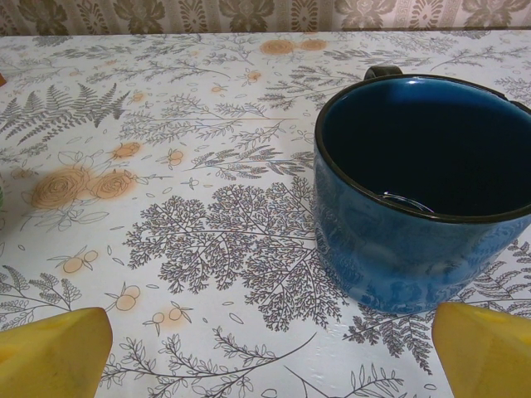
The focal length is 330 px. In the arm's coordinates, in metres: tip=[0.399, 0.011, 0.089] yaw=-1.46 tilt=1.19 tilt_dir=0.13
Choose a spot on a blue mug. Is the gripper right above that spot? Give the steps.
Blue mug: at (423, 186)
Where the gripper would land: (282, 386)
Gap right in the image ≈ 0.087 m
Gap up in the image ≈ 0.092 m
Image right, in the arm's axes = (cos(yaw), sin(yaw)) = (cos(-1.46), sin(-1.46)) = (0.111, -0.994)
Image up, in the arm's axes = (-sin(yaw), cos(yaw)) = (0.994, 0.111)
Move = gap right × image right + gap up × image up = 0.087 × (0.111, -0.994) + 0.092 × (0.994, 0.111) = (0.101, -0.076) m
Target = tip + move = (0.399, 0.011) + (0.101, -0.076) = (0.500, -0.065) m
Length of the move = √(0.101² + (-0.076)²) = 0.126 m
Lined up (within 0.02 m)? 0.126 ≥ 0.02, so no
